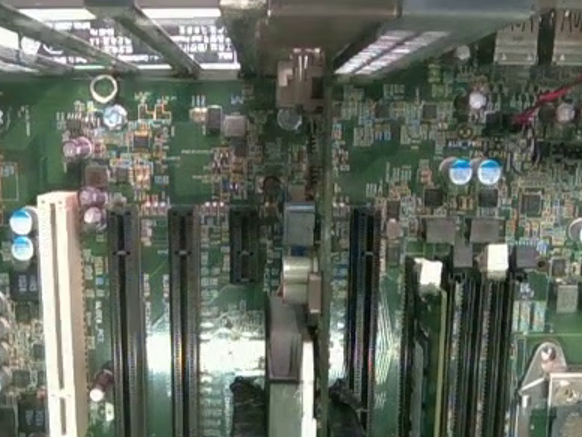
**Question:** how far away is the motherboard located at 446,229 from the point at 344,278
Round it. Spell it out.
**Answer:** four centimetres

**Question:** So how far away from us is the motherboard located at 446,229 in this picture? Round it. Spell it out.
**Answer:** twenty centimetres

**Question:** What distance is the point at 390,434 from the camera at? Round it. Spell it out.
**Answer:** twenty-one centimetres

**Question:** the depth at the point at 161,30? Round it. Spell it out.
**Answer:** eleven centimetres

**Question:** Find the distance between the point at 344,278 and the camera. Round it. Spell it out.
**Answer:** twenty-one centimetres

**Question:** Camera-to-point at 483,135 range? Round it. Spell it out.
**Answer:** twenty centimetres

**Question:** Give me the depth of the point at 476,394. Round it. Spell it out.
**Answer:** twenty-one centimetres

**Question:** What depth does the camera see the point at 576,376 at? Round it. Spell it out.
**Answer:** twenty-one centimetres

